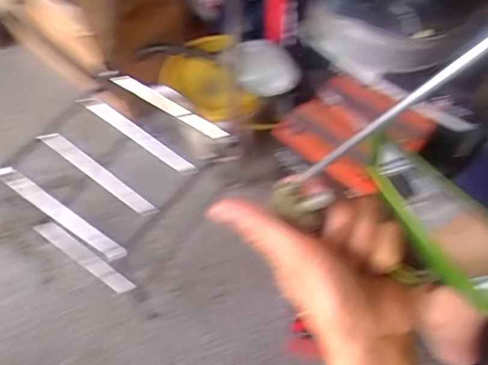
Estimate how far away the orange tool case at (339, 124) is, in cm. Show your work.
Edges: (324, 84), (418, 151)
Physical span: about 18.4 cm
Span in pixels = sqrt((418 - 324)^2 + (151 - 84)^2) = 115 px
Focal length: about 480 px
Depth = focal length * physical span / span in pixels = 480 * 18.4 / 115 = 76.8 cm
